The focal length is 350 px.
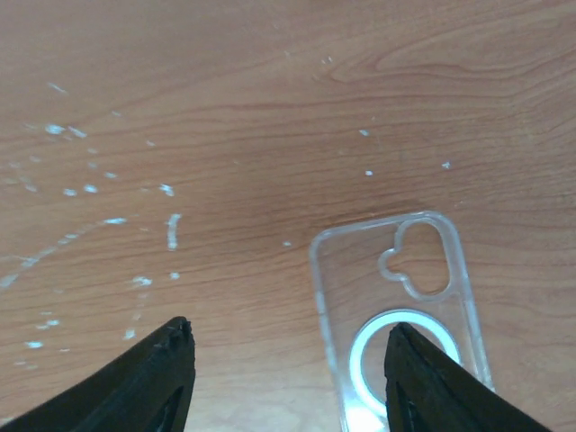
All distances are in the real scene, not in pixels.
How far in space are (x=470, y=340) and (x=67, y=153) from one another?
0.813 ft

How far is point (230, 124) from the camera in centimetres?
20.2

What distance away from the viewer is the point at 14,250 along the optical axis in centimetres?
20.0

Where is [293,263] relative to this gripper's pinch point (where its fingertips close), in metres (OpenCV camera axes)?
(0.002, -0.006, 0.096)

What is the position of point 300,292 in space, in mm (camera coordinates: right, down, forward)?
(7, 42, 189)

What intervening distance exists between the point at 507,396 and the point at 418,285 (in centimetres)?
7.0

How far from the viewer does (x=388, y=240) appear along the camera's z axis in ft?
0.62

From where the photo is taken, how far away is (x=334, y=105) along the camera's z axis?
0.656ft

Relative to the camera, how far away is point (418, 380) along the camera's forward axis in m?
0.07

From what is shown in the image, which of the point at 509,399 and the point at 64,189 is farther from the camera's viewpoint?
the point at 64,189

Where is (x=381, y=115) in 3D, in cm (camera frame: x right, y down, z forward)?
(5.3, -5.6, 19.8)

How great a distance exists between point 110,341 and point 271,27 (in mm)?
201

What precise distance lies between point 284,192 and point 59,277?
0.14 metres

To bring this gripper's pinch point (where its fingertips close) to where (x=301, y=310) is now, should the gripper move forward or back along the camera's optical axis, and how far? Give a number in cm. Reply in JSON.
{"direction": "forward", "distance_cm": 9.3}

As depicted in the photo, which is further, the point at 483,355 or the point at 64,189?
the point at 64,189

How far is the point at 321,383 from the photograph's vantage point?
18.4 centimetres

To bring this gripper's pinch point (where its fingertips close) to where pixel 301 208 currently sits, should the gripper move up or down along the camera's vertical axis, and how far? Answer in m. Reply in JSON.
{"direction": "up", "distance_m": 0.036}

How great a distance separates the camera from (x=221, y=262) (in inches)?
7.61

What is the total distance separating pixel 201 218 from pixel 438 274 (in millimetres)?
132

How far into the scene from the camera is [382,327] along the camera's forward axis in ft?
0.61

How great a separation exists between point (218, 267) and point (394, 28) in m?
0.17

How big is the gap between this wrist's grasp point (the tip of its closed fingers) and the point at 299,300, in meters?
0.09

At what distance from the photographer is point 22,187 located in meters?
0.20

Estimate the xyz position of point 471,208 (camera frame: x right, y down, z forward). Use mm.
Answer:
(99, -3, 189)
